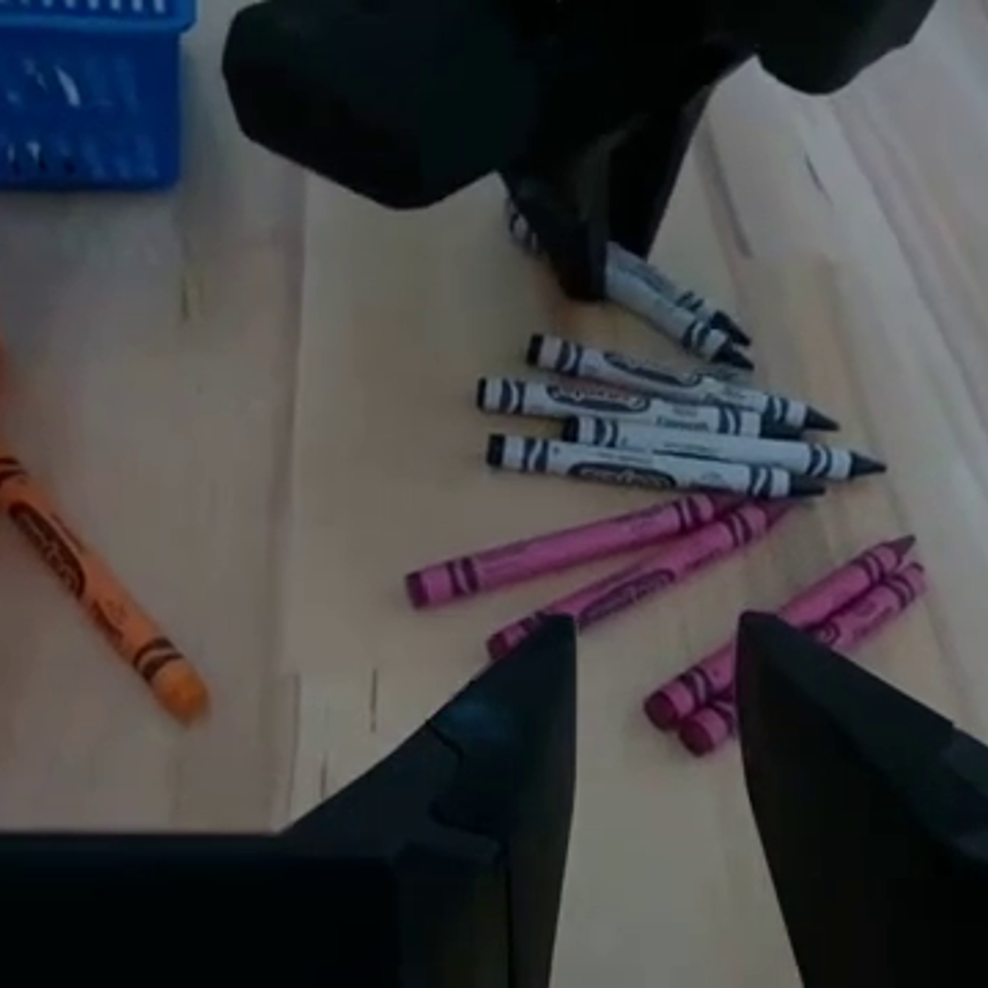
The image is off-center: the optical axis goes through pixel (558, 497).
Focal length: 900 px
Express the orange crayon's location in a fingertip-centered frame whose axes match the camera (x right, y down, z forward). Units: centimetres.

-11.1, 0.2, 8.0

